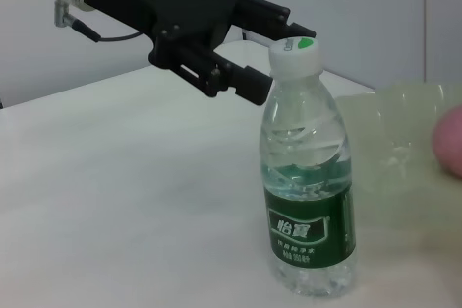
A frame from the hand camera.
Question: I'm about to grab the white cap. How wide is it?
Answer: Something like 1.2 inches.

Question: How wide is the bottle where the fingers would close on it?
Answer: I'd estimate 2.3 inches.

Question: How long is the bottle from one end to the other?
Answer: Maybe 7.1 inches.

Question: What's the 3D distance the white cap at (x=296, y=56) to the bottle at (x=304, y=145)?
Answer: About 2.3 inches, straight-line.

